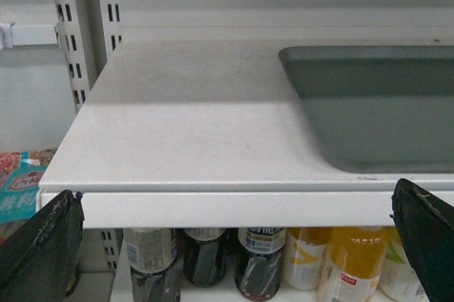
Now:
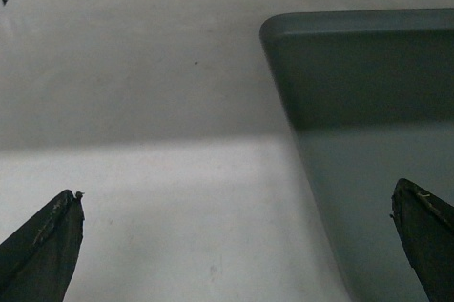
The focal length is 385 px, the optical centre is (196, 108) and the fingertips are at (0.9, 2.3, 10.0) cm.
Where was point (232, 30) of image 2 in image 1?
[261, 58]
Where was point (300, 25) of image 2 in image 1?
[305, 53]
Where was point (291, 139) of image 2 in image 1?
[296, 101]
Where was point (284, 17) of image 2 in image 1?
[294, 48]
